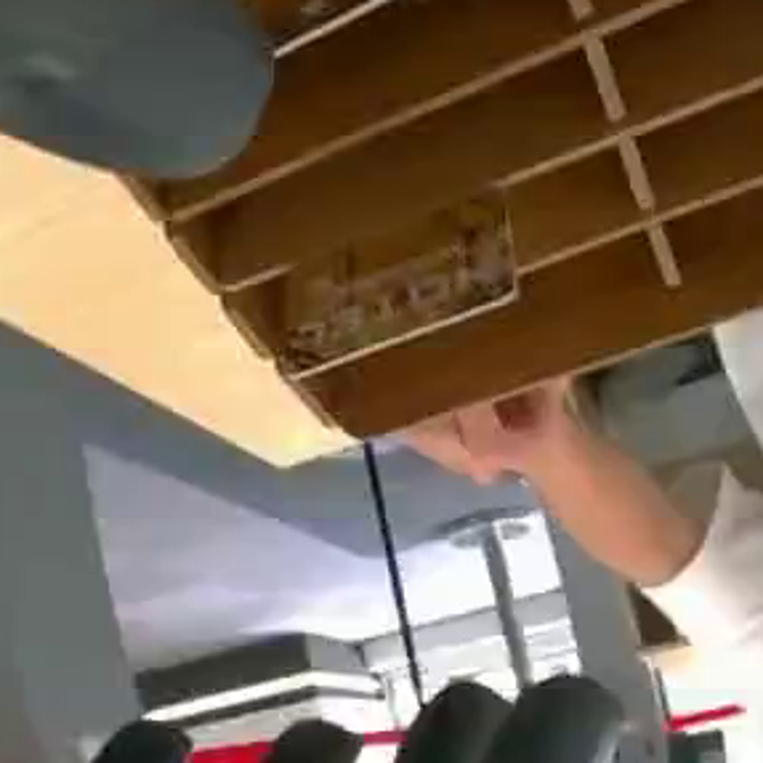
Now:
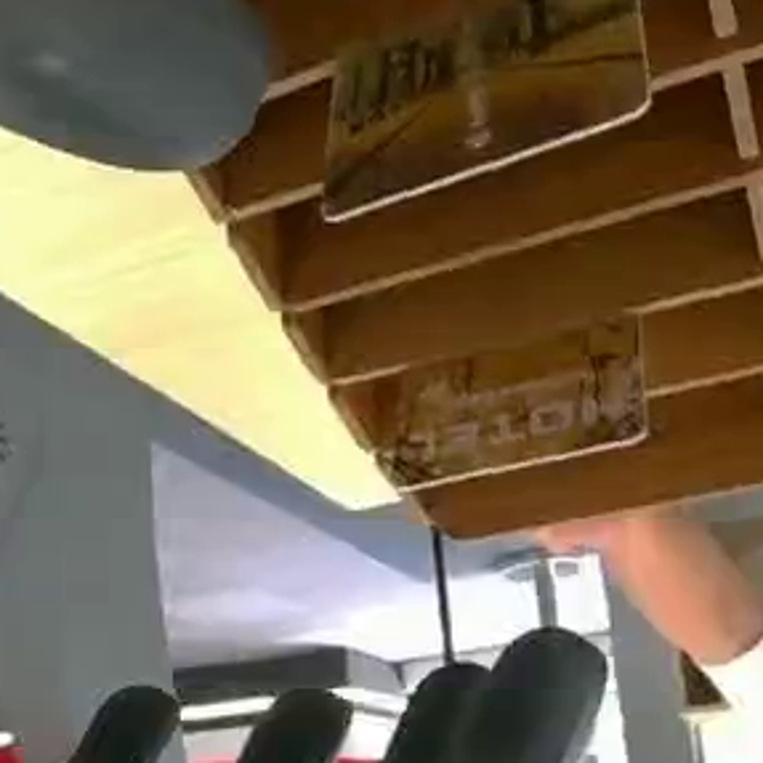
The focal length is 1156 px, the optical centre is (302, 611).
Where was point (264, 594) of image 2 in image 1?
[217, 587]
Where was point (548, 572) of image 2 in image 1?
[495, 536]
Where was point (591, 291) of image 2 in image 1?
[455, 169]
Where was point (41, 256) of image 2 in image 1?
out of view
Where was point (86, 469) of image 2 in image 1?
[21, 468]
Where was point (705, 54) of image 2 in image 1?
out of view
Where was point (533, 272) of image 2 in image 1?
[399, 159]
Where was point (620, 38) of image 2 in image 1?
out of view
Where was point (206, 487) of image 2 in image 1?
[148, 486]
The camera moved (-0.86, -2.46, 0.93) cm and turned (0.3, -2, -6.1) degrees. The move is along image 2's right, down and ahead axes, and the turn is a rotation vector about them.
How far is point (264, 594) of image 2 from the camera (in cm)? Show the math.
Match in image 1: (217, 587)
Lens distortion: small
Without the rotation = (217, 587) rotated by (-0.3, 2, 6.1) degrees = (260, 586)
Parallax in y = 586 - 594 = -8 px, too small to triangulate
Estimated depth ≈ 422.8 cm
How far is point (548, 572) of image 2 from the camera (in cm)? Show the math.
Match in image 1: (495, 536)
Lens distortion: small
Without the rotation = (495, 536) rotated by (-0.3, 2, 6.1) degrees = (543, 565)
Parallax in y = 565 - 572 = -7 px, too small to triangulate
Estimated depth ≈ 406.1 cm
